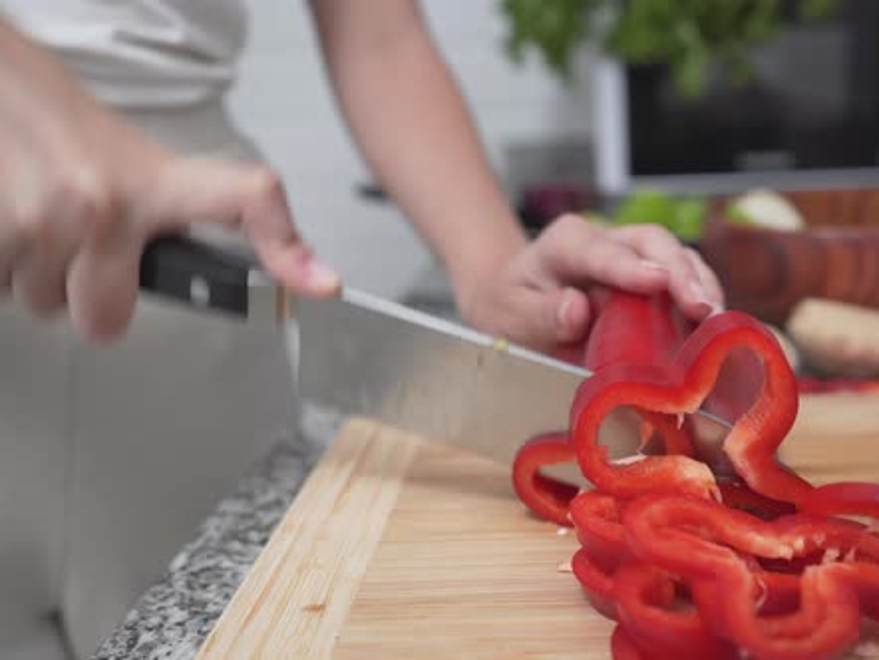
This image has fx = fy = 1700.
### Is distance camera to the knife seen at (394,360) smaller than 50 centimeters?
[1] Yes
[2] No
[2] No

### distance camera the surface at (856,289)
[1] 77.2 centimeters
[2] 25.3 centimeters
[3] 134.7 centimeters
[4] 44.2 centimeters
[1] 77.2 centimeters

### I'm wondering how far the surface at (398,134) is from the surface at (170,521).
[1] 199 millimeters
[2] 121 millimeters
[1] 199 millimeters

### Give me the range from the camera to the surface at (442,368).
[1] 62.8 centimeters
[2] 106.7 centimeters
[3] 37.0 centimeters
[1] 62.8 centimeters

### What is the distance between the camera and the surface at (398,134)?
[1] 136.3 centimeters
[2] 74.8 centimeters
[2] 74.8 centimeters

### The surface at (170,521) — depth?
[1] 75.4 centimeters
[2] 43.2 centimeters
[1] 75.4 centimeters

